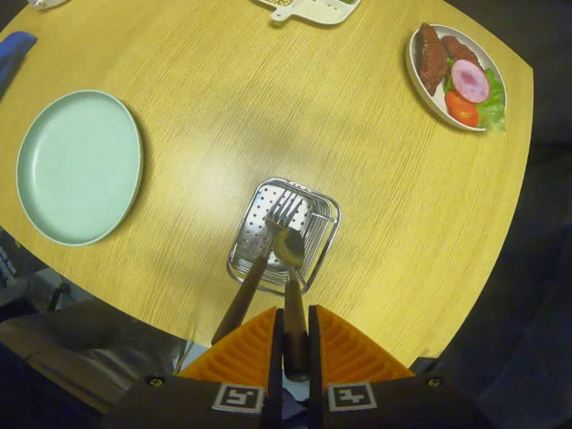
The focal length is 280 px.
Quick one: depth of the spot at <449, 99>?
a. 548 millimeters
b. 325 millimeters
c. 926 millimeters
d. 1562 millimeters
b. 325 millimeters
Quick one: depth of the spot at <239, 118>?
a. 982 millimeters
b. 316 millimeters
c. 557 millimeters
b. 316 millimeters
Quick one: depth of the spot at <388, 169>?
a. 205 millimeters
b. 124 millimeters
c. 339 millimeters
c. 339 millimeters
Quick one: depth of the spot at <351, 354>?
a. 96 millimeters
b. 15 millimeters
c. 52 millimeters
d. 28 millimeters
a. 96 millimeters
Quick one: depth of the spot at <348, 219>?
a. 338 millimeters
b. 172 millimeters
a. 338 millimeters
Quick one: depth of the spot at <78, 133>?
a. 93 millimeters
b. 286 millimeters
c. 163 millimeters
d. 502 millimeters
b. 286 millimeters
